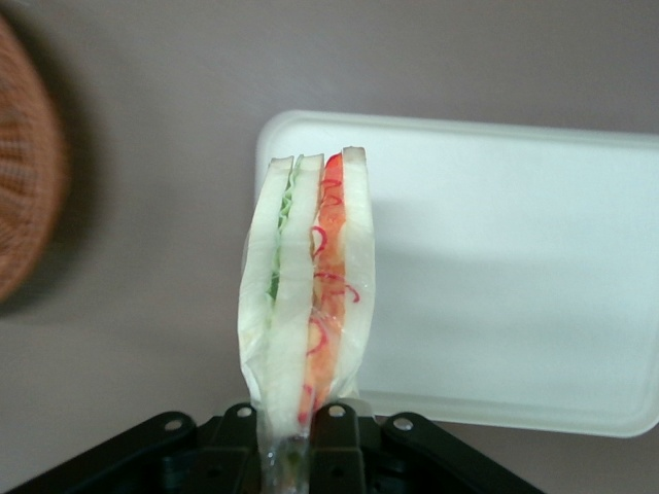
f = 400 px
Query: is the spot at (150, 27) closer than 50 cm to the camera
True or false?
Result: True.
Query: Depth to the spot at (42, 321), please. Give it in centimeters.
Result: I'd estimate 38.0 cm.
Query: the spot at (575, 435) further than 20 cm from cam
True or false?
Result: True.
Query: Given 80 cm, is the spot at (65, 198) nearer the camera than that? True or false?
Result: True.
